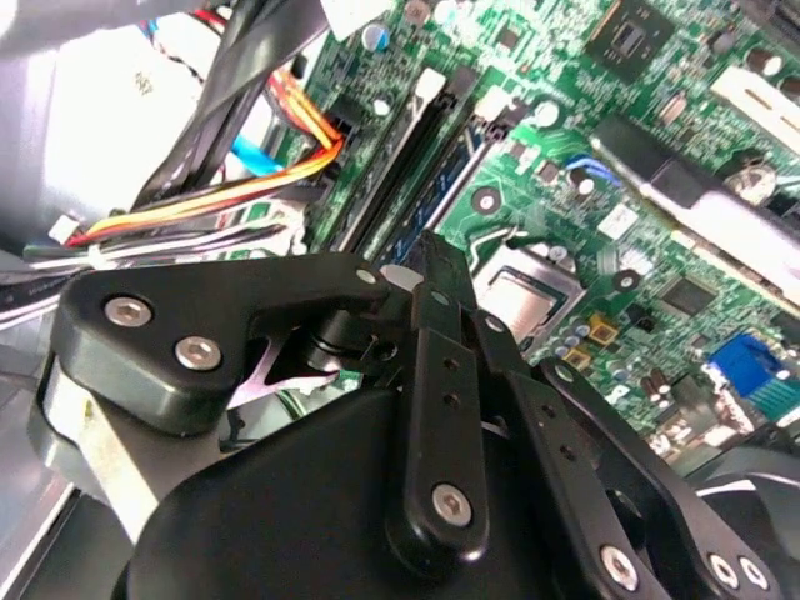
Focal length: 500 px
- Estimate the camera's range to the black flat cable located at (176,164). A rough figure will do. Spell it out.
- one hundred thirty-three millimetres
